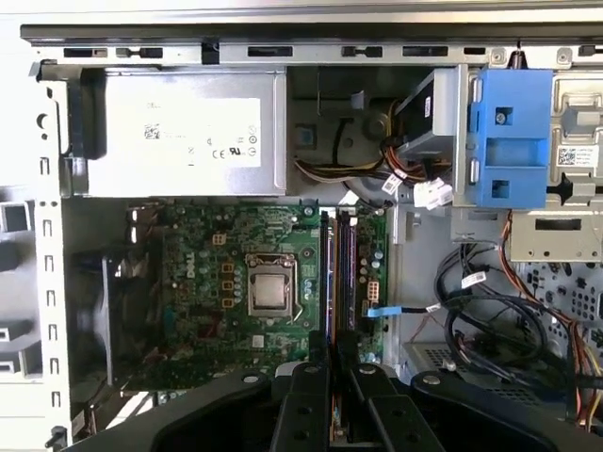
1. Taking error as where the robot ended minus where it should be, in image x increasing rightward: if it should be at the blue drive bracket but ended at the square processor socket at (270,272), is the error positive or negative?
negative
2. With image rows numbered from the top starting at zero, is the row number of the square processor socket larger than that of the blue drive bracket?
yes
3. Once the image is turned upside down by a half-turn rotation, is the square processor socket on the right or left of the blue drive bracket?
right
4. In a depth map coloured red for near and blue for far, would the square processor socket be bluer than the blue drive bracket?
yes
